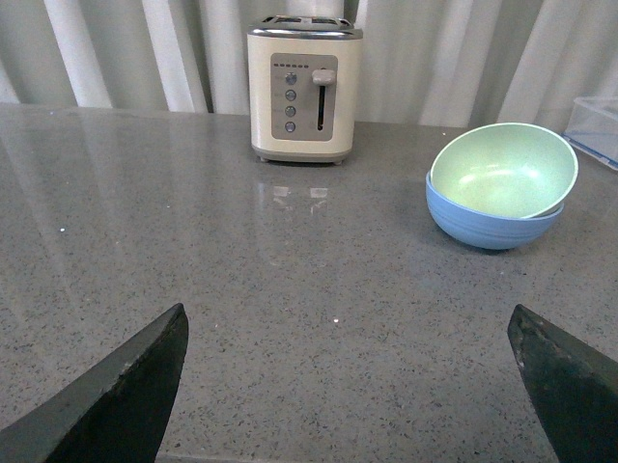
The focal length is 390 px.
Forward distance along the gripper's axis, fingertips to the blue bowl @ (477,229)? 256 millimetres
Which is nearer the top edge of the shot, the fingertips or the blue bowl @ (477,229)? The blue bowl @ (477,229)
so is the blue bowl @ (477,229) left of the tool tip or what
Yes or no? No
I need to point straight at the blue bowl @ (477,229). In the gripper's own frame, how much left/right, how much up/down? 159 millimetres right / 114 millimetres down
